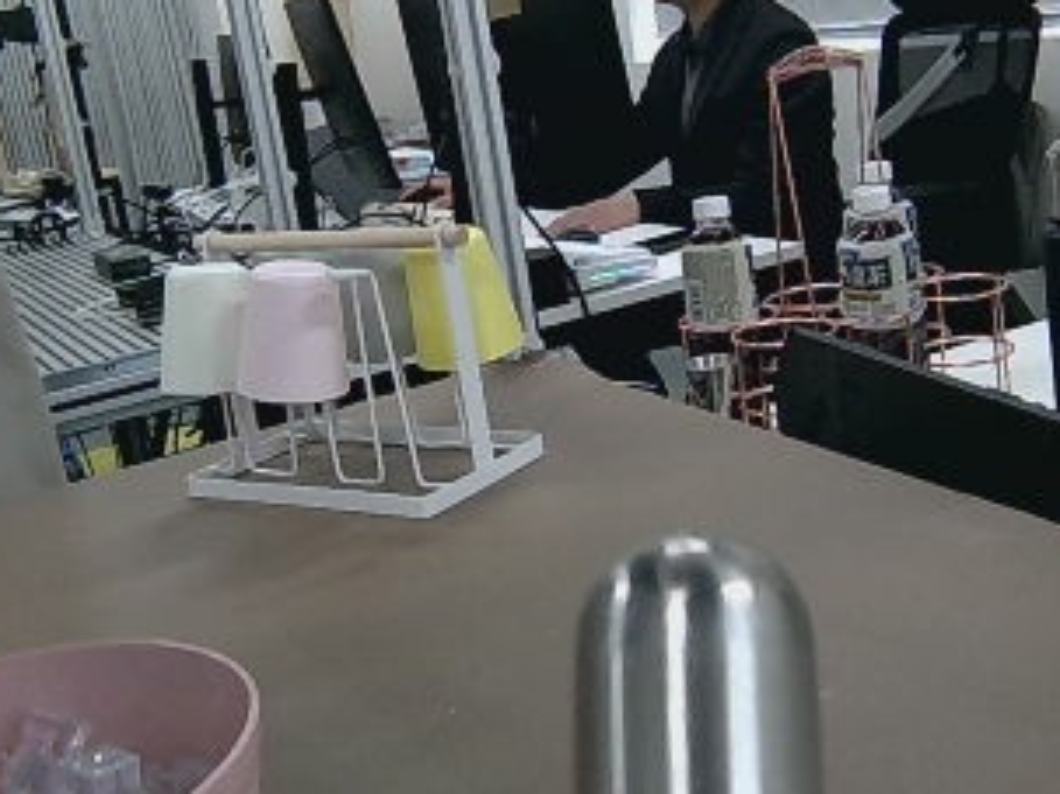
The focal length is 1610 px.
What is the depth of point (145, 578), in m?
1.007
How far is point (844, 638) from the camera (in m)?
0.764
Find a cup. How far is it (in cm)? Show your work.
Location: (292, 316)
Edge pixels: (292, 260), (292, 400)
Span in pixels = 400 - 260 = 140 px
True span ~ 9.3 cm
Distance = focal length * true span / span in pixels = 1610 * 9.3 / 140 = 107.0 cm
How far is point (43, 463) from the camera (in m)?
1.806
